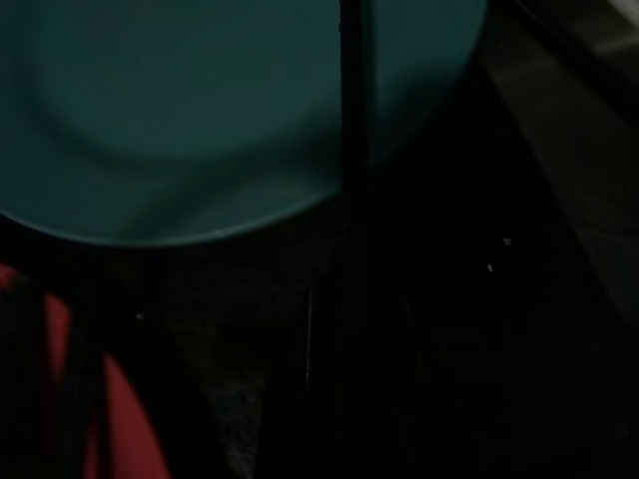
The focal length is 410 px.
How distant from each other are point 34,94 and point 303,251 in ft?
0.41

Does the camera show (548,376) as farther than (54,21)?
No

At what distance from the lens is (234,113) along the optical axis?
0.14 m

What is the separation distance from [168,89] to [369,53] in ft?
0.25

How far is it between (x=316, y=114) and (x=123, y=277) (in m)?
0.09

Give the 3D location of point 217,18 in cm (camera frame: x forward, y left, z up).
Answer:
(16.0, 4.1, 8.6)

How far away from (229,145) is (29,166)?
7.2 centimetres

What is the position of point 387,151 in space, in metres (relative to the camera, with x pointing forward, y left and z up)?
(0.113, -0.018, 0.024)

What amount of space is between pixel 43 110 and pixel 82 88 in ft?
0.06

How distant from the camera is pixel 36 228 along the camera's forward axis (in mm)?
133

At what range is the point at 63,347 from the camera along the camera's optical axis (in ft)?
0.40

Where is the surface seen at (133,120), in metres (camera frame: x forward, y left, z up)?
(0.151, 0.070, 0.043)

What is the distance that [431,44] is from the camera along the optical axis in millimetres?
129

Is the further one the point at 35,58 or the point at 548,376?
the point at 35,58

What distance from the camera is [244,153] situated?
0.14 metres

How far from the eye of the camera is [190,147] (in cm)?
14.3

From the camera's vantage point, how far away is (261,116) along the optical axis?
142mm

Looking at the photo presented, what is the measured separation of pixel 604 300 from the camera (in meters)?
0.13

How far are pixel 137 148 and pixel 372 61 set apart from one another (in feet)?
0.29

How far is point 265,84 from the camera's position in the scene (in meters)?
0.15
